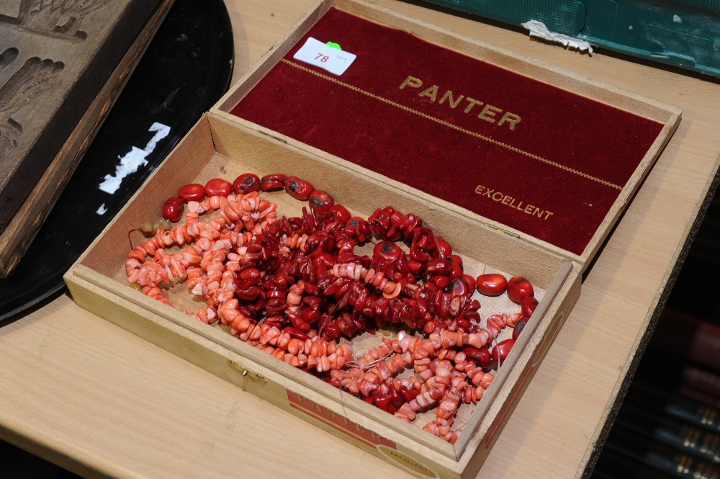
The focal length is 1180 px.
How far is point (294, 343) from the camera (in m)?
0.547
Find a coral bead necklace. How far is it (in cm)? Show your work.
Pixel: (335, 294)
Opposite edges: (157, 230), (505, 357)
Span in pixels = √((505 − 157)² + (357 − 230)²) = 370 px
Physical span ≈ 17.7 cm
Depth = focal length × physical span ÷ span in pixels = 1180 × 17.7 ÷ 370 = 56.4 cm
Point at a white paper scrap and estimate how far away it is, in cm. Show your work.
Pixel: (133, 160)
Opposite edges: (99, 213), (166, 126)
Span in pixels = √((166 − 99)² + (213 − 126)²) = 110 px
Physical span ≈ 5.7 cm
Depth = focal length × physical span ÷ span in pixels = 1180 × 5.7 ÷ 110 = 61.1 cm
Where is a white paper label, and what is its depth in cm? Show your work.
Pixel: (325, 56)
Opposite edges: (298, 50), (351, 63)
Span in pixels = √((351 − 298)² + (63 − 50)²) = 55 px
Physical span ≈ 3.0 cm
Depth = focal length × physical span ÷ span in pixels = 1180 × 3.0 ÷ 55 = 64.4 cm
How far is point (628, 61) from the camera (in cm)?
64.8
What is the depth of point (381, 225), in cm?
57.8
